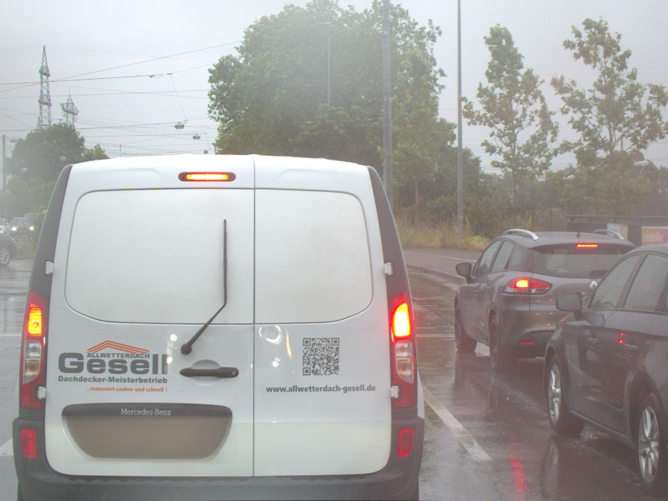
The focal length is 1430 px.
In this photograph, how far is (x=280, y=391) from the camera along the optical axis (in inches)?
227

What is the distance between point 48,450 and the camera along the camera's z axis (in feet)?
18.9

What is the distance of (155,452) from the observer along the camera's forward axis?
18.9 ft

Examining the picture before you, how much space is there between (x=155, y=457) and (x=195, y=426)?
0.20m

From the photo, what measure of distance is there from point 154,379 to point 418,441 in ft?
3.62

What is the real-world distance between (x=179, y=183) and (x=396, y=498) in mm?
1549

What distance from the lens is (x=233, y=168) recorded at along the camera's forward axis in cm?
587

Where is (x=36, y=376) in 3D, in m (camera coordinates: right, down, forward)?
(-1.21, 0.51, 5.78)

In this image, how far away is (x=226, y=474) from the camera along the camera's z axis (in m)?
5.72

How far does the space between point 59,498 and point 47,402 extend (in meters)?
0.38

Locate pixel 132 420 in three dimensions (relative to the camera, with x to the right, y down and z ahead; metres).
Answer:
(-0.81, 0.68, 5.76)

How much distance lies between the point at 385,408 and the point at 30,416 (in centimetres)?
144

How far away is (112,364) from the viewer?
18.9 feet

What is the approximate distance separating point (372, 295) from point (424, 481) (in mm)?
781

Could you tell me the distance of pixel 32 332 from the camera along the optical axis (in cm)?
579

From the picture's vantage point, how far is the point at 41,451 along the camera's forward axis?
18.9 ft

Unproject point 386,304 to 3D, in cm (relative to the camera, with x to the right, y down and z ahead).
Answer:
(21, 22, 584)

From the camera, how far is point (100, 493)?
5666 millimetres
